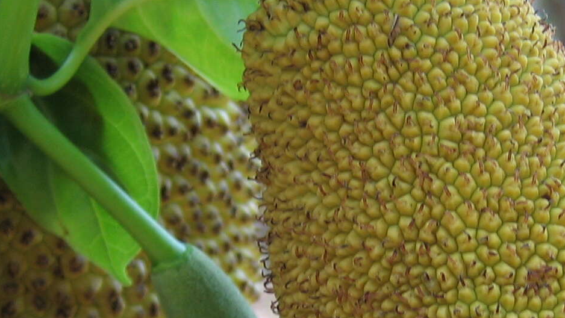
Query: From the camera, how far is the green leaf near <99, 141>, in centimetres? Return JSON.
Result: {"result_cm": 47.3}
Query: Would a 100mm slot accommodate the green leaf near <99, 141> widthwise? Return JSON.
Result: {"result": true}
